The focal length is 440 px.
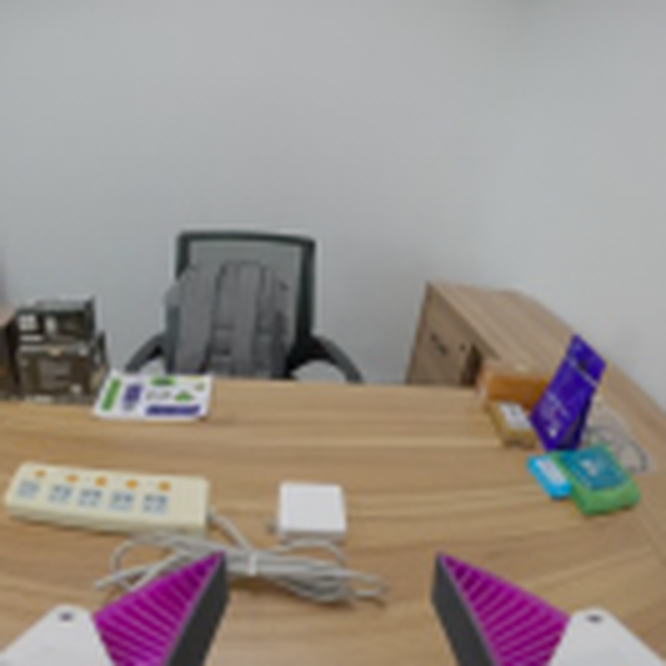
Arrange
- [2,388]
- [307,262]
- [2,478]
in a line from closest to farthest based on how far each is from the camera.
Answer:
[2,478]
[2,388]
[307,262]

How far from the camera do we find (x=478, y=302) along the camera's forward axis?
4.688 ft

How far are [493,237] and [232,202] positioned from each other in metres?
1.146

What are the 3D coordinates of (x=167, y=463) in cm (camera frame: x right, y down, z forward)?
(-22.5, 17.0, 54.6)

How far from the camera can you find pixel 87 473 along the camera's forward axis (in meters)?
0.456

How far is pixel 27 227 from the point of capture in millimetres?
1492

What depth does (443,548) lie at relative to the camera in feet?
1.547

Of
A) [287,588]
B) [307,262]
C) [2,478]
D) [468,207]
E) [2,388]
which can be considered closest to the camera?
[287,588]

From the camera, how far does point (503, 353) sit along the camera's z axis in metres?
1.064

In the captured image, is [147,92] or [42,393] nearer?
[42,393]

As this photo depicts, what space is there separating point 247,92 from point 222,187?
1.306 feet

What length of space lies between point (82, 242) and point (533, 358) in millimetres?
1702

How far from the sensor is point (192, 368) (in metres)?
1.077

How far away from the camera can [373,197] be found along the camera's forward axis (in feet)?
5.711

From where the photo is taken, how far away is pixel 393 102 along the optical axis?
5.187ft

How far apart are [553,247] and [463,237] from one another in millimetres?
456

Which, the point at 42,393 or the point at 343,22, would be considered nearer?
the point at 42,393

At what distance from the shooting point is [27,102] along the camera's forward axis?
1.264 m

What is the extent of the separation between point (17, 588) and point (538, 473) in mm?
728

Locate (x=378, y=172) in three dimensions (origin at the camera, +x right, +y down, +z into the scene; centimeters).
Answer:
(18.0, -65.9, 170.0)

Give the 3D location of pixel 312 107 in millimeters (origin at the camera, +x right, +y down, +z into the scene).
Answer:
(-78, -886, 1547)

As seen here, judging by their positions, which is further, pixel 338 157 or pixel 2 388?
pixel 338 157

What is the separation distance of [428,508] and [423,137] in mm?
1558
